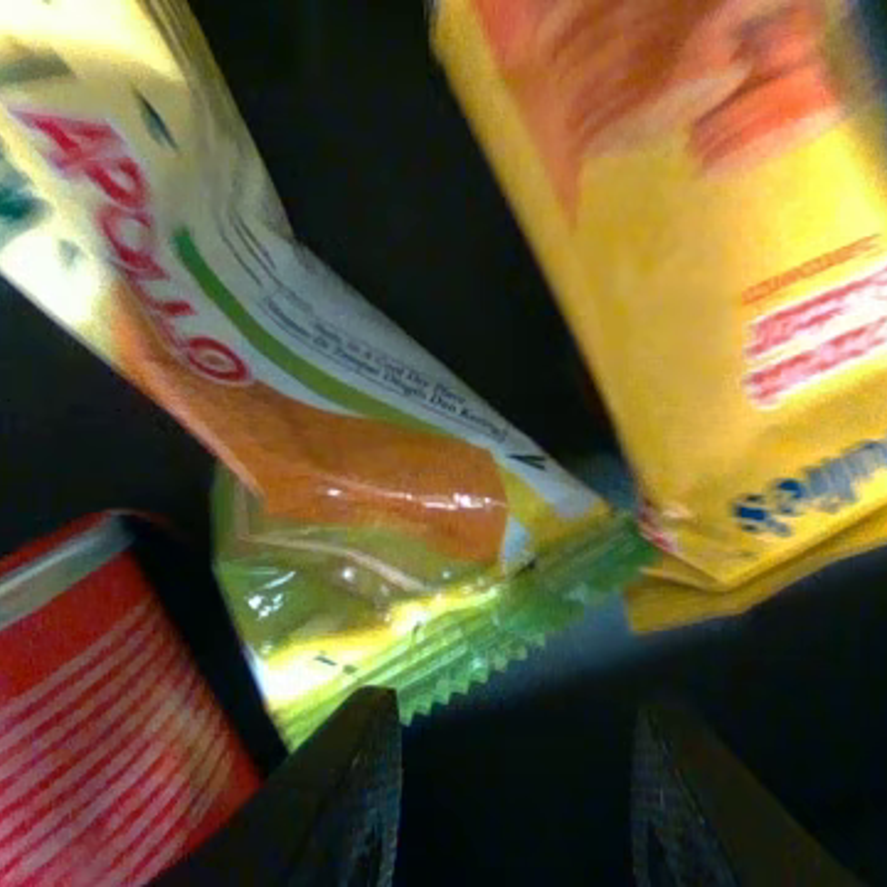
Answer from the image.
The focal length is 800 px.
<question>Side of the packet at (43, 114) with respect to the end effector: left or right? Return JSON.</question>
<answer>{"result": "left"}</answer>
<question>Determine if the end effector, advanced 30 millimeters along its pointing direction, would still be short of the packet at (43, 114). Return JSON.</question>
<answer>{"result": false}</answer>
